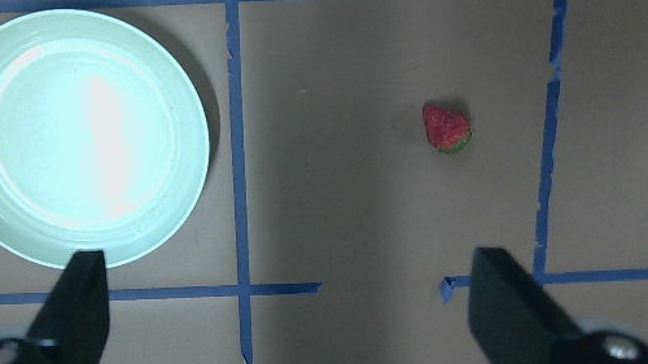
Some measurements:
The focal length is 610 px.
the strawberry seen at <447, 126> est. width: 0.033 metres.
